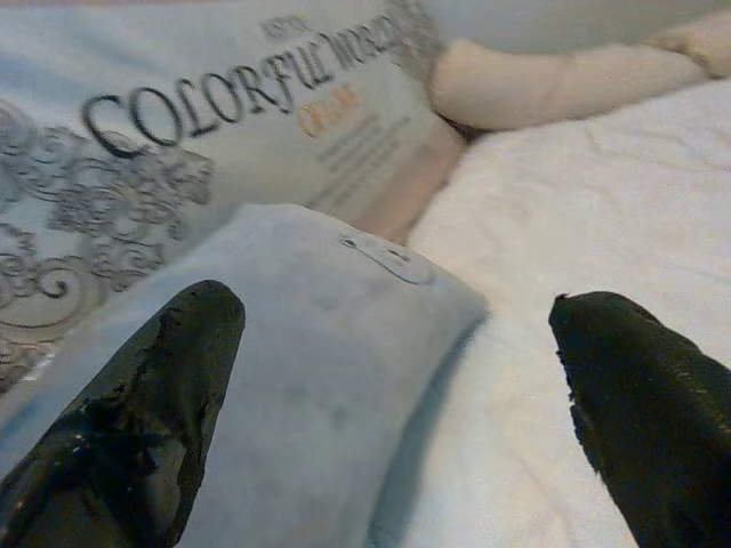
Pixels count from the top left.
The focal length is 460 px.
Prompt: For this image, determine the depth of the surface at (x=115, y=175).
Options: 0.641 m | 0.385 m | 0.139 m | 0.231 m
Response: 0.385 m

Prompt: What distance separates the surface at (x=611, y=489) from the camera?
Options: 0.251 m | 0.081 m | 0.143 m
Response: 0.081 m

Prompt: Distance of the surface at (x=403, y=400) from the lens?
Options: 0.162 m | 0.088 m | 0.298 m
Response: 0.298 m

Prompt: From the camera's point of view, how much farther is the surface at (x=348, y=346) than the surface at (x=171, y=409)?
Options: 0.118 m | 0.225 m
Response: 0.225 m

